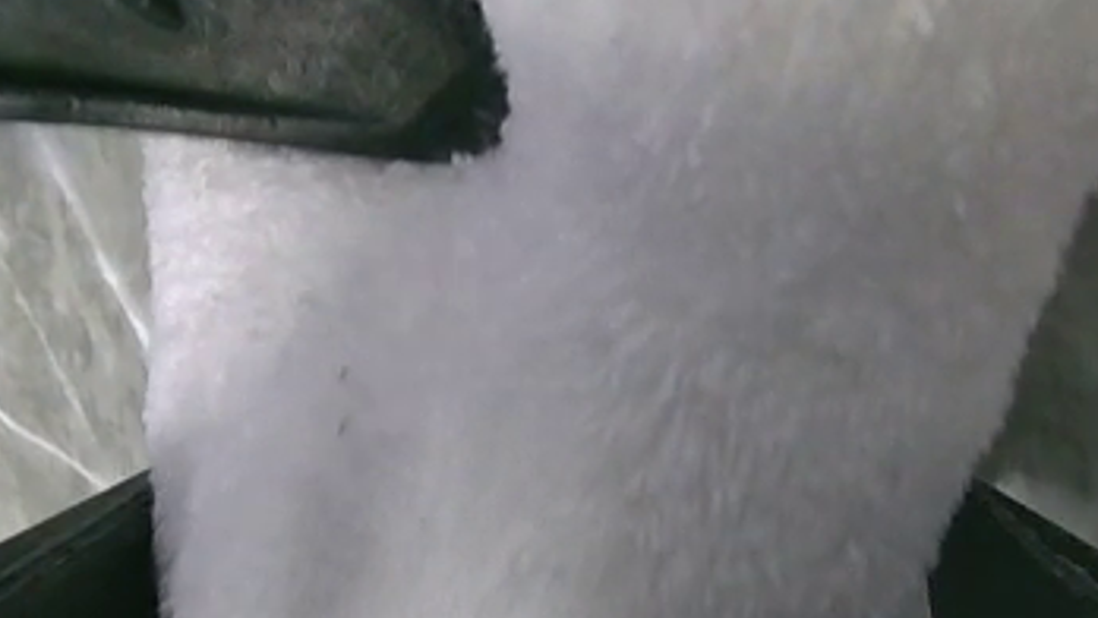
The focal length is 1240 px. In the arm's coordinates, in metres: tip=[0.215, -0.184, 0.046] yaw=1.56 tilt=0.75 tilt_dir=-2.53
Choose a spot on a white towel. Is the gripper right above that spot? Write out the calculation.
White towel: at (569, 443)
Going straight down, the gripper lands at: (568, 495)
Offset right in the image ≈ 0.019 m
Offset up in the image ≈ 0.020 m
Image right, in the arm's axes = (cos(yaw), sin(yaw)) = (cos(1.56), sin(1.56)) = (0.011, 1.000)
Image up, in the arm's axes = (-sin(yaw), cos(yaw)) = (-1.000, 0.011)
Move = offset right × image right + offset up × image up = 0.019 × (0.011, 1.000) + 0.020 × (-1.000, 0.011) = (-0.020, 0.019) m
Target = tip + move = (0.215, -0.184) + (-0.020, 0.019) = (0.195, -0.165) m
Length of the move = √((-0.020)² + 0.019²) = 0.028 m
Lined up (within 0.02 m)? 0.028 ≥ 0.02, so no
